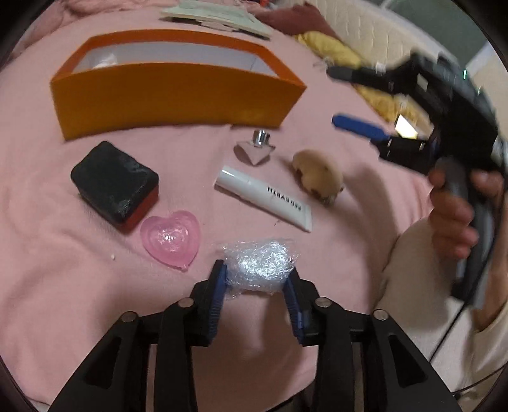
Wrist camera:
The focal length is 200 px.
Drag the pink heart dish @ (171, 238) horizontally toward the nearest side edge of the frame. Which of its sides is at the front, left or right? Left.
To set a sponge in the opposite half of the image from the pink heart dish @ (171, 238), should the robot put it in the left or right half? Right.
